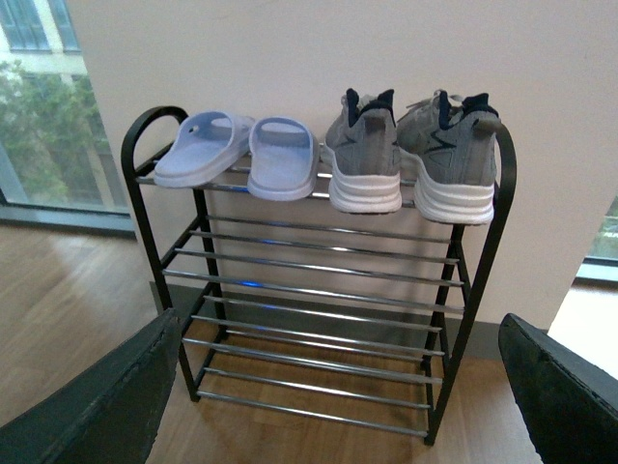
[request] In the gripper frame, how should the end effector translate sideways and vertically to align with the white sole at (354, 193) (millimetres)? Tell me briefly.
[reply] Move the gripper 41 mm right and 103 mm down.
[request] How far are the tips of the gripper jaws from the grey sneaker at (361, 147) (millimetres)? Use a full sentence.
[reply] The grey sneaker at (361, 147) sits 331 mm from the gripper's fingertips.
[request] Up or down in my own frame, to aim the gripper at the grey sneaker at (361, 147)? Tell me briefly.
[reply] The gripper should go down.
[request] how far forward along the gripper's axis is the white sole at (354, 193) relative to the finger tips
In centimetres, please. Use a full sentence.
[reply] The gripper's remaining advance to be level with the white sole at (354, 193) is 31.8 cm.
